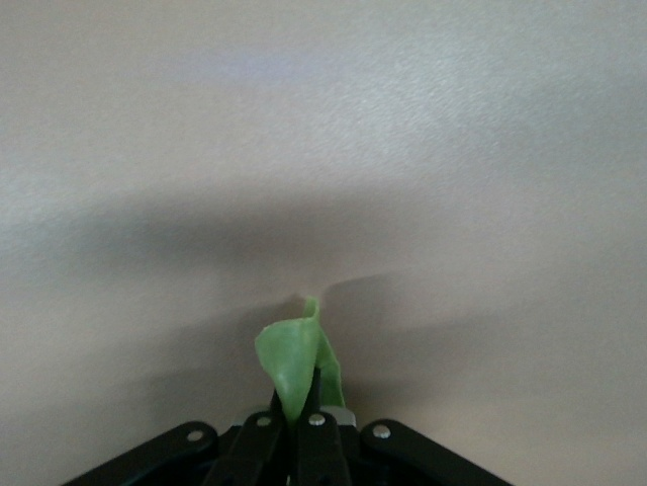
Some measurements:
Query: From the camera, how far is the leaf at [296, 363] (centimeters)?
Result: 12.3 centimeters.
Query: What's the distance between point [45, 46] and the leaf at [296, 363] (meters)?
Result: 0.131 meters.
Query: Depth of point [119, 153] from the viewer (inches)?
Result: 5.2 inches.
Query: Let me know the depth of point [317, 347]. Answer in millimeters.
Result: 143 millimeters.
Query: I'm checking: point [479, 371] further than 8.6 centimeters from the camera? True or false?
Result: True.
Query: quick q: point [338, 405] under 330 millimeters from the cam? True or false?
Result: True.
